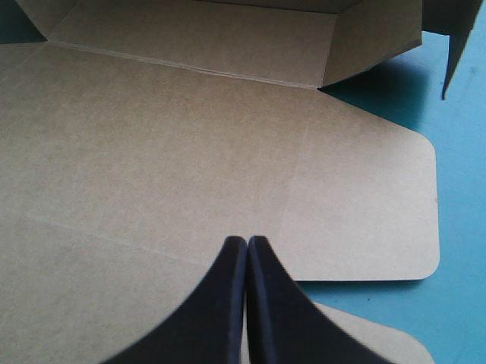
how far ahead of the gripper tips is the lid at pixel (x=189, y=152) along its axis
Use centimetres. 17.3 cm.
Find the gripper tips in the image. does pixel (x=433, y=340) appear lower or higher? Lower.
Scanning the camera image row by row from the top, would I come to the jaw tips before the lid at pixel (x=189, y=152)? No.
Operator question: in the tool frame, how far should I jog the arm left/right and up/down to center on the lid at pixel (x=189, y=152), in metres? Left 0.043 m and down 0.021 m.
